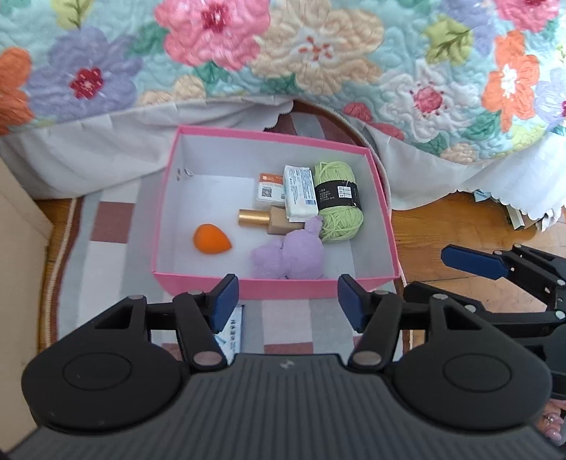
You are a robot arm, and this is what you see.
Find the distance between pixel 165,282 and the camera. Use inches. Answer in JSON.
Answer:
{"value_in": 10.8}
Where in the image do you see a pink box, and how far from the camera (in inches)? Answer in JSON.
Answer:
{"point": [272, 281], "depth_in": 10.7}
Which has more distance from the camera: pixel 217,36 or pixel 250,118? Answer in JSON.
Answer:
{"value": "pixel 250,118"}
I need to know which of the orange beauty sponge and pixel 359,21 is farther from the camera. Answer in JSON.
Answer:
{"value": "orange beauty sponge"}
